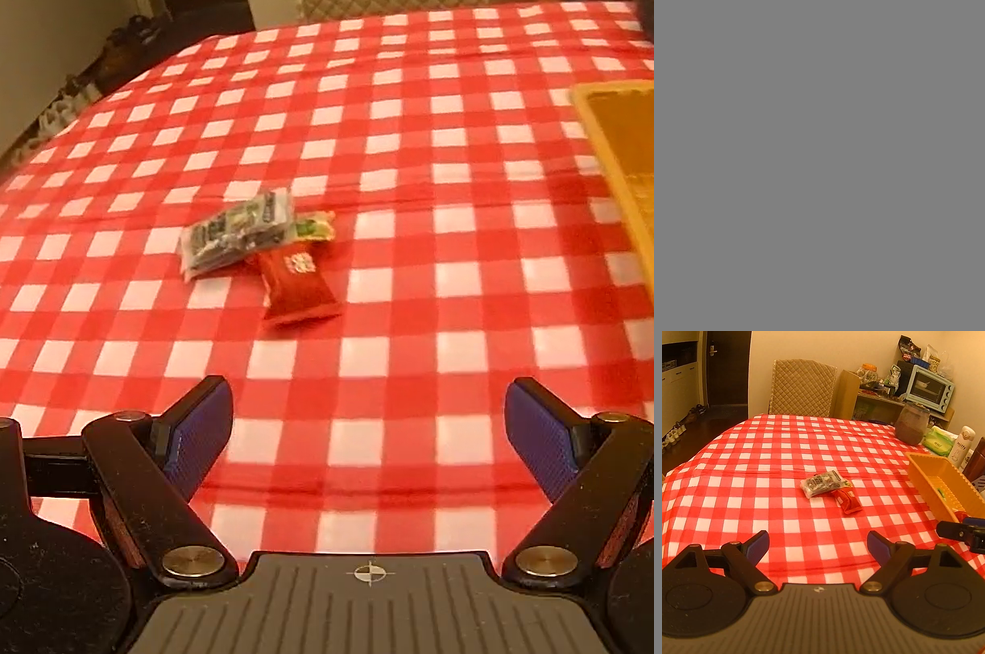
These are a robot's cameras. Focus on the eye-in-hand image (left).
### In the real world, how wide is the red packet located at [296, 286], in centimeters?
Edge to edge, the red packet located at [296, 286] spans 4 cm.

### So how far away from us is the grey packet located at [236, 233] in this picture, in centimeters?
The z-distance from the camera to the grey packet located at [236, 233] is 39 cm.

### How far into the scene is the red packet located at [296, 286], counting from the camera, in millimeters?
The range from the camera to the red packet located at [296, 286] is 364 mm.

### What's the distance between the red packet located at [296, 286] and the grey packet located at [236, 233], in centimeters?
Going straight from the red packet located at [296, 286] to the grey packet located at [236, 233] covers 6 cm.

